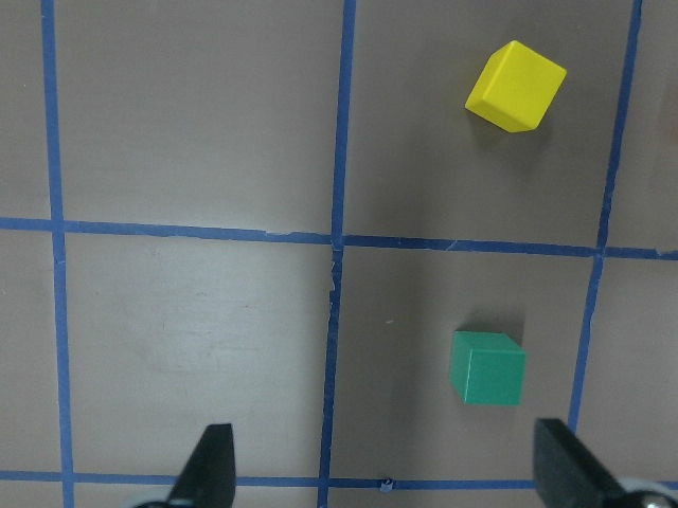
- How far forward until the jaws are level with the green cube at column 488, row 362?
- approx. 0.247 meters
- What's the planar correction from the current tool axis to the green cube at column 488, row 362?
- 0.109 meters right, 0.060 meters down
